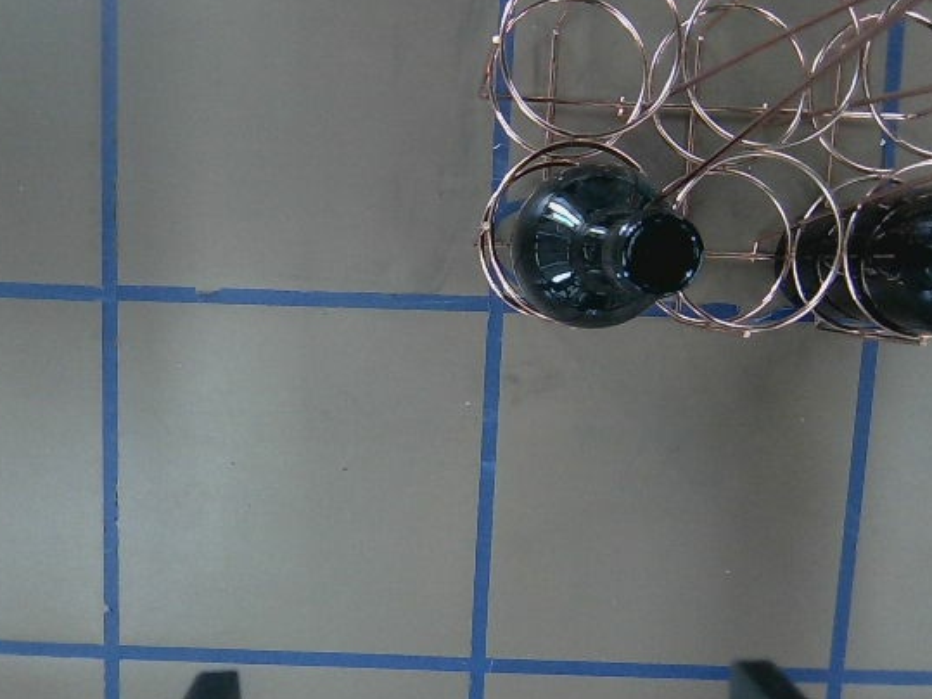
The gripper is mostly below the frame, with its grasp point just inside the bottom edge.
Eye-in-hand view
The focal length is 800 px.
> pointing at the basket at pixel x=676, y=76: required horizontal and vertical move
13.2 centimeters right, 20.6 centimeters up
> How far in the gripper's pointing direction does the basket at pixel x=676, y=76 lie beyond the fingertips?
31.0 centimeters
